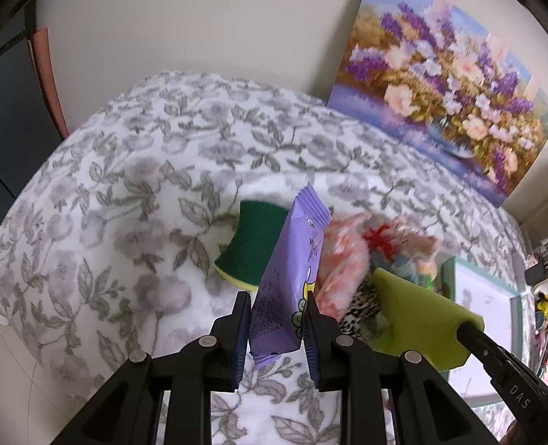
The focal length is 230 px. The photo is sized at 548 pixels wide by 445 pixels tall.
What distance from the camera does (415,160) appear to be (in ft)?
1.418

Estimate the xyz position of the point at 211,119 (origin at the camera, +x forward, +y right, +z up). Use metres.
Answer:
(0.390, -0.115, 0.196)

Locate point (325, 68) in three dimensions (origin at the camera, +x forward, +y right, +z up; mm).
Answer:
(462, 126, 379)

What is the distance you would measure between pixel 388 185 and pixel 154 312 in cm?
39.3

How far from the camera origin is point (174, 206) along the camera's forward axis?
10.83 inches

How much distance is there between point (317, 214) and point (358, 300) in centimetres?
12.7

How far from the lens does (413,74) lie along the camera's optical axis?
34.8cm

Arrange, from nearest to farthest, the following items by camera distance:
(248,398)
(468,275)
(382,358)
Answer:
1. (382,358)
2. (248,398)
3. (468,275)

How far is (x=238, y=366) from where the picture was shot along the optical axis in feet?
0.227

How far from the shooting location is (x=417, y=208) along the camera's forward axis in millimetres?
349

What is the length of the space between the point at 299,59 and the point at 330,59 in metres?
0.077

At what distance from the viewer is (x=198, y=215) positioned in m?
0.274

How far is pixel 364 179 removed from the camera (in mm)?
342

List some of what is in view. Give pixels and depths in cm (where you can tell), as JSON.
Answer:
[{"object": "floral bedspread", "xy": [124, 207], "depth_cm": 26.2}, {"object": "flower painting", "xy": [453, 80]}, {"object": "green-and-yellow scrub sponge", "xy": [249, 248], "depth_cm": 22.8}]

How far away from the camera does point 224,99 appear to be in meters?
0.435

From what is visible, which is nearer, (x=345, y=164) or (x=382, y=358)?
(x=382, y=358)

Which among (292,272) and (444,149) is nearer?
(292,272)

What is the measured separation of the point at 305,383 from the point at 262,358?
0.424ft
